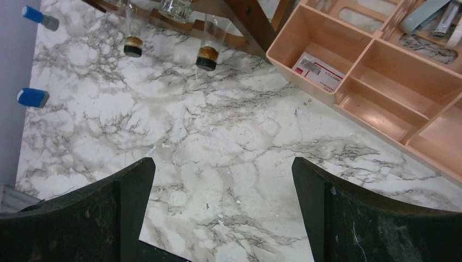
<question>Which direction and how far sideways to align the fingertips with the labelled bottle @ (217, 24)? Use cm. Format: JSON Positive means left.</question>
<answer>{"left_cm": 1.5}</answer>
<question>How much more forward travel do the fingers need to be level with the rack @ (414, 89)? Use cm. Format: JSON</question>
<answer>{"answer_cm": 11.4}</answer>
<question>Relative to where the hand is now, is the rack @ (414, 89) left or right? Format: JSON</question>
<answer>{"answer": "right"}</answer>
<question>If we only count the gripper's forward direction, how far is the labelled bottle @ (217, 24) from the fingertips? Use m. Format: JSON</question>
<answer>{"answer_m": 0.236}</answer>
